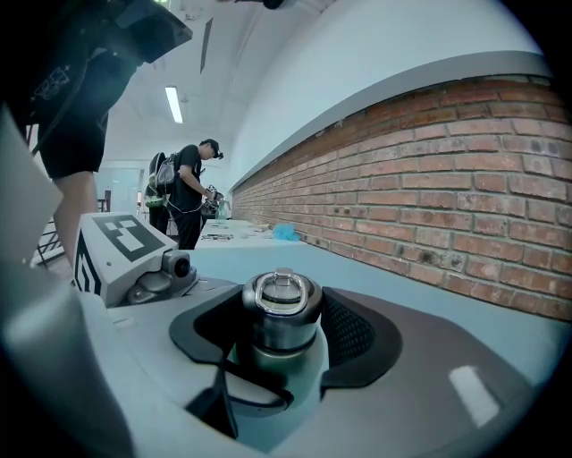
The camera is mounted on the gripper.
(1) What distance is there between the spot at pixel [318, 190] and the spot at pixel [381, 269], in centimeters? Use a full sentence.
Solution: A string stretched from the spot at pixel [318, 190] to the spot at pixel [381, 269] would measure 48.9 cm.
(2) Is it more than 120 cm from the camera to the spot at pixel [318, 190]? Return a boolean.
Solution: False
(3) In this picture, how far from the camera is the spot at pixel [299, 335], in centimeters? Use a full sentence.
Solution: The photo places the spot at pixel [299, 335] at a depth of 7.0 cm.
(4) Going by depth from the camera, is the spot at pixel [365, 232] the nearer one relative to the spot at pixel [381, 269]? Return a boolean.
Solution: False
(5) So how far away from us is the spot at pixel [271, 129] in this picture, in centimeters? Use a full sentence.
Solution: The estimated depth of the spot at pixel [271, 129] from the camera is 97.4 cm.
